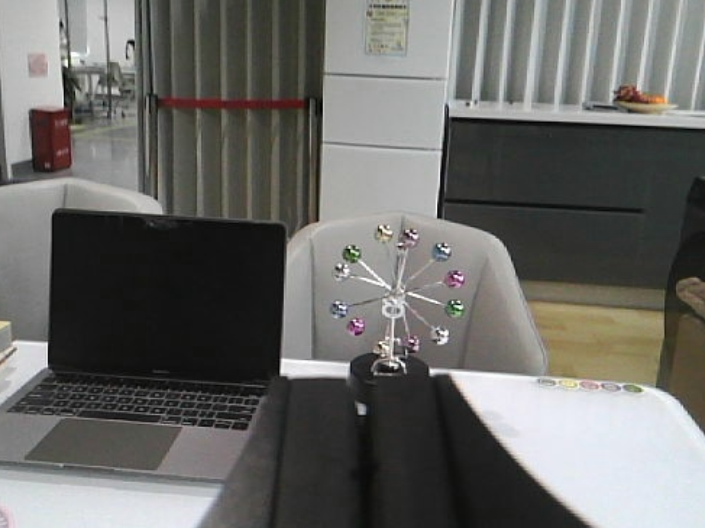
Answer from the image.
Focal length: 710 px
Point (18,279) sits 1.284 meters from the camera.
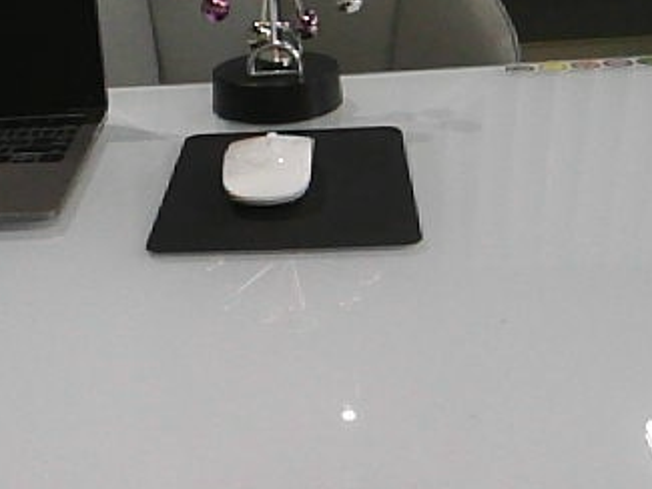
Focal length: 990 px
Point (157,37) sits 1.037 meters from the camera.
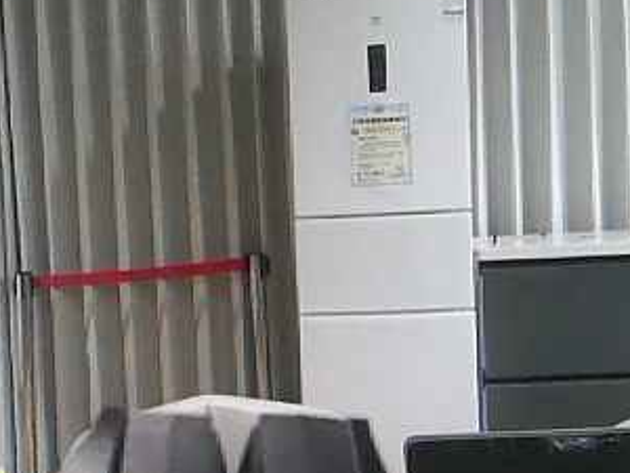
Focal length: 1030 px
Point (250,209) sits 4.166 meters from the camera.
